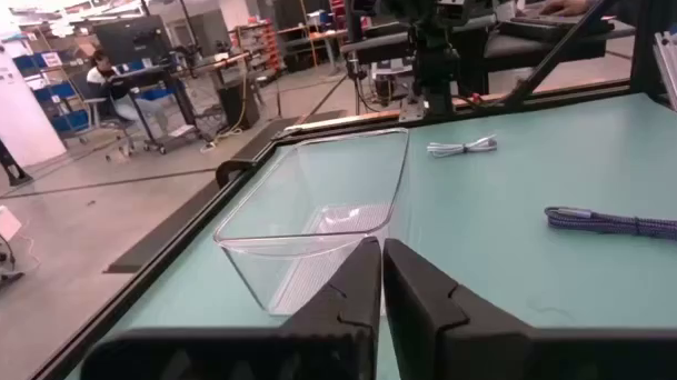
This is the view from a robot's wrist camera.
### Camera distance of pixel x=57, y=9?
422 cm

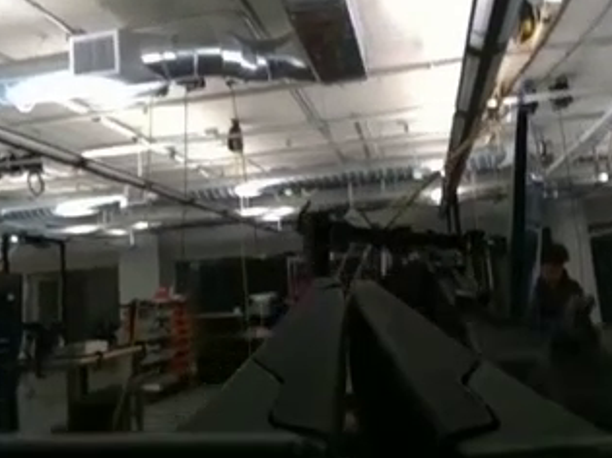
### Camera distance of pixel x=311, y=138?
573 cm

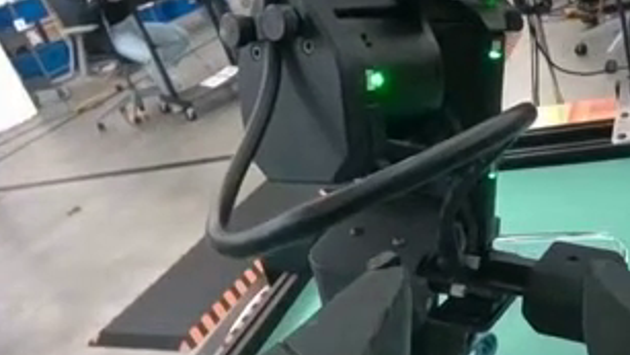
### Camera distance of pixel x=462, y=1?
29 cm

